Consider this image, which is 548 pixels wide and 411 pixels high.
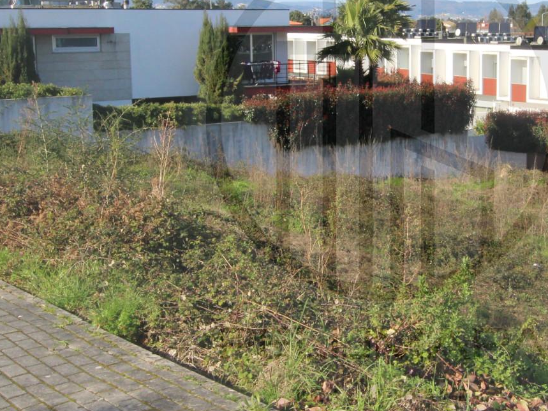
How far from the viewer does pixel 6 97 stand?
17.8 metres

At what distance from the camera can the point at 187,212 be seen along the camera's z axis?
8690 millimetres

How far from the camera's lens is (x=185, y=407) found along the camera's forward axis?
15.7ft

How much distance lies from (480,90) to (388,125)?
572 inches

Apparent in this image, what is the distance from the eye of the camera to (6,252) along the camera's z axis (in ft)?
26.7

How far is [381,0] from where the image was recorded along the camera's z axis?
20.8m

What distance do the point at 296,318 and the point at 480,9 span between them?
11.0 meters

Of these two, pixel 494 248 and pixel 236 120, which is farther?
pixel 236 120

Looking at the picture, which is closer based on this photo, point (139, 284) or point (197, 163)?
point (139, 284)

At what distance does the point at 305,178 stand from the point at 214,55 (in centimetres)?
785

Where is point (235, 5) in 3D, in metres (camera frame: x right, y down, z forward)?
(-1.31, -6.82, 26.27)

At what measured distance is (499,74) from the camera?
108ft

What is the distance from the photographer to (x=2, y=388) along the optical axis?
515cm

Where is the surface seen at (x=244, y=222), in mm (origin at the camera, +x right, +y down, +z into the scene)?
(-362, 211, 10266)

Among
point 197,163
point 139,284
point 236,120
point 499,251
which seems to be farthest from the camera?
point 236,120

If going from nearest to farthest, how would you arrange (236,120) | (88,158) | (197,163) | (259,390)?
(259,390) < (88,158) < (197,163) < (236,120)

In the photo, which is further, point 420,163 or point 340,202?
point 420,163

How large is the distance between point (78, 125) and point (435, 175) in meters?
11.5

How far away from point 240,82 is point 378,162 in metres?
4.92

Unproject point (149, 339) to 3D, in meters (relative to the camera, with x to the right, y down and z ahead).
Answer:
(-0.91, 1.00, 6.08)

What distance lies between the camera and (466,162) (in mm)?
21347

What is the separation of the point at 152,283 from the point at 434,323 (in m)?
2.66

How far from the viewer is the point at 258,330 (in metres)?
5.62
